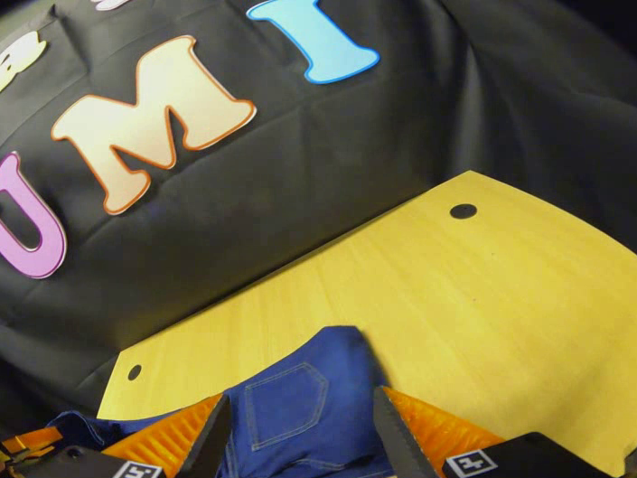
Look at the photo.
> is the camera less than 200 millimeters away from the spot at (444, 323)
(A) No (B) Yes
A
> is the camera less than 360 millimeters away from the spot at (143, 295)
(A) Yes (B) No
B
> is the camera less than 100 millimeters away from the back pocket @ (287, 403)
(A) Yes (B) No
B
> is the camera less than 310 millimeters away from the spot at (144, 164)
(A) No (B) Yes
A
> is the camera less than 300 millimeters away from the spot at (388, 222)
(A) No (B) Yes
A
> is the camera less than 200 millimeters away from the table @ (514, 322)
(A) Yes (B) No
B
